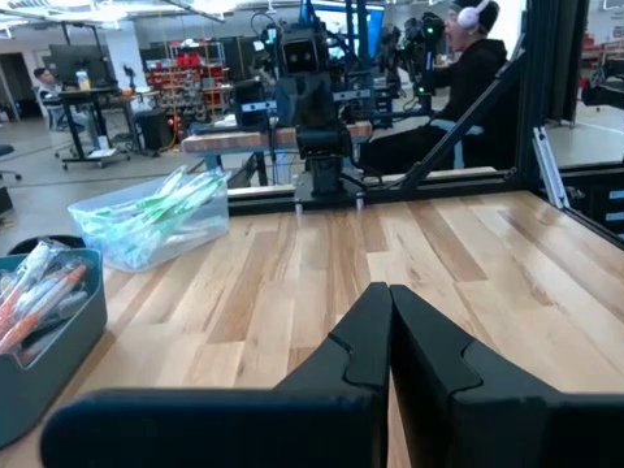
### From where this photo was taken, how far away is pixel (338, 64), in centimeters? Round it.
around 58 centimeters

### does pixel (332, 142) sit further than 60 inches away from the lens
no

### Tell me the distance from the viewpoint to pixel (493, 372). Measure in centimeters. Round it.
around 6 centimeters

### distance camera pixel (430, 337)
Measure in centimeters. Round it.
around 7 centimeters

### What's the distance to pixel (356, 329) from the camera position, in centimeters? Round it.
around 8 centimeters

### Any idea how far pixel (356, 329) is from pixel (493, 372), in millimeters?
around 26 millimeters

